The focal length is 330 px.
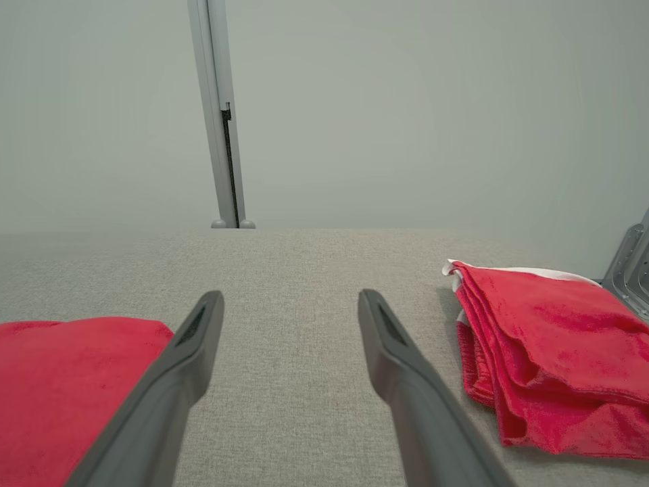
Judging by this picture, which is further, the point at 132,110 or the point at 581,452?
the point at 132,110

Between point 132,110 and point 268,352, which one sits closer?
point 268,352

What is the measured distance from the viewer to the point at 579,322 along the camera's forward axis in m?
0.261

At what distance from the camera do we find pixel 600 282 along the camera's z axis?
3.239 ft

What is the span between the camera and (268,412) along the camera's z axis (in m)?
0.209

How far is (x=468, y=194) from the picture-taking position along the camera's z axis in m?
0.848

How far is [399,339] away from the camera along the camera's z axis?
0.091 m

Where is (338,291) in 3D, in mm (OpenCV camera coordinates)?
(13, 48, 338)

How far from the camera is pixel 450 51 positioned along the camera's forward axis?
709 millimetres

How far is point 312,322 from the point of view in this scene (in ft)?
0.950

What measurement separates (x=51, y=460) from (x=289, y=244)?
1.075 ft

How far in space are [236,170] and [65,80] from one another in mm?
412

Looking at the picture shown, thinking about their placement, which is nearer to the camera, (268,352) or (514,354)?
(514,354)

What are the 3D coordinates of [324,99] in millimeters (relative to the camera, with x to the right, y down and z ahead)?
(-2, -302, 734)

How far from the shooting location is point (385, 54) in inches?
27.73

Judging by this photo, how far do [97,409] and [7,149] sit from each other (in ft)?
3.035

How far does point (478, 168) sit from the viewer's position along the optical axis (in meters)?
0.819

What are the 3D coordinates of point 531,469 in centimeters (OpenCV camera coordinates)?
(12.1, 13.2, 19.6)

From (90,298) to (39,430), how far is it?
174 millimetres

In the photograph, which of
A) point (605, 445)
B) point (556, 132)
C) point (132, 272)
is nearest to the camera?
point (605, 445)

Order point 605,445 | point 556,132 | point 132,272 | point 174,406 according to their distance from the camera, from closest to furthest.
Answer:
point 174,406 < point 605,445 < point 132,272 < point 556,132

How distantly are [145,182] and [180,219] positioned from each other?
4.73 inches

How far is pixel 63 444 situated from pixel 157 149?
2.416 ft
